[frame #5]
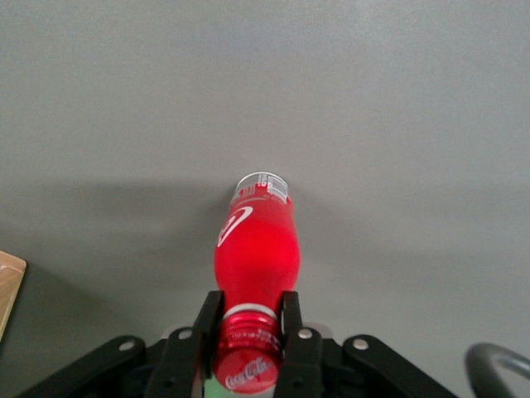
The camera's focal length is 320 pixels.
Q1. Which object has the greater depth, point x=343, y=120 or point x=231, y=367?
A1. Point x=343, y=120

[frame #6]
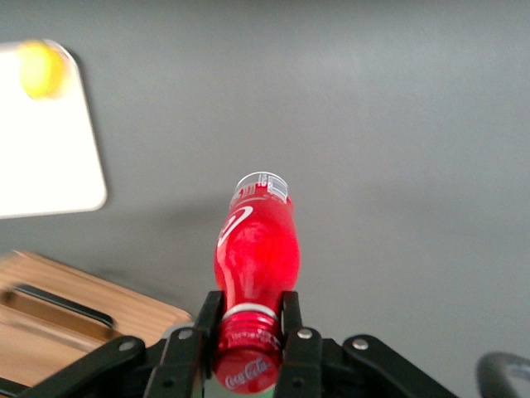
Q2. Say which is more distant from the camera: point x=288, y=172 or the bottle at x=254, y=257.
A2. Point x=288, y=172

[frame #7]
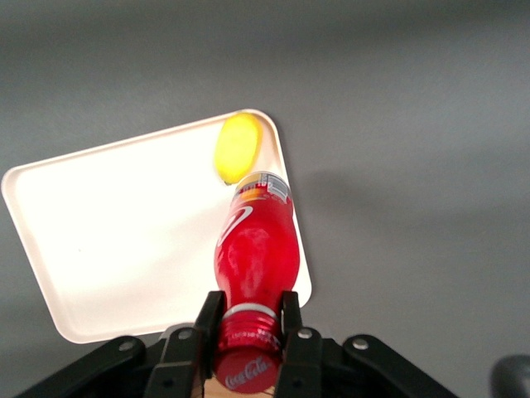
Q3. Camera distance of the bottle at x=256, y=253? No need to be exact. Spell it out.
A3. Sixteen centimetres

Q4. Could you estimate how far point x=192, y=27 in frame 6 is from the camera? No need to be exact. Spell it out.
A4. Fifty centimetres

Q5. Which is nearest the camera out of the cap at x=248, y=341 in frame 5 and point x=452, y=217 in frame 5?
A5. The cap at x=248, y=341 in frame 5

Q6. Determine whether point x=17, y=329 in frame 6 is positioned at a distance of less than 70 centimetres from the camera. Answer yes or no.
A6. Yes

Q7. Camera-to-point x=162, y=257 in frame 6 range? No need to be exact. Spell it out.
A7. Fifty-eight centimetres

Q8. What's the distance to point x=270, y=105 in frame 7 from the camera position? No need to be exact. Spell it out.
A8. Thirty-nine centimetres

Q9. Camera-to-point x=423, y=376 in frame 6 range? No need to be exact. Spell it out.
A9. Nine centimetres

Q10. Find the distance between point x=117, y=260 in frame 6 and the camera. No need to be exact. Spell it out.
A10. Fifty-nine centimetres

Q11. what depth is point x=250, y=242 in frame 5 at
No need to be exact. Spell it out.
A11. Sixteen centimetres

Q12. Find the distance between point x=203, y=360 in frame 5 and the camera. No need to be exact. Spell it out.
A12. Eleven centimetres

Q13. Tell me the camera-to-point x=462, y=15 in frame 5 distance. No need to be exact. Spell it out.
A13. Twenty-five centimetres

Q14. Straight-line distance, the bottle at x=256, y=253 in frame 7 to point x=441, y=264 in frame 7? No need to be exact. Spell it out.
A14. Thirty-four centimetres

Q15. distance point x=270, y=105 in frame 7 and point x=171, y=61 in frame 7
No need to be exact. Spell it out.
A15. Thirteen centimetres

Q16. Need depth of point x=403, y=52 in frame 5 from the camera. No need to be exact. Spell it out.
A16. Twenty-five centimetres

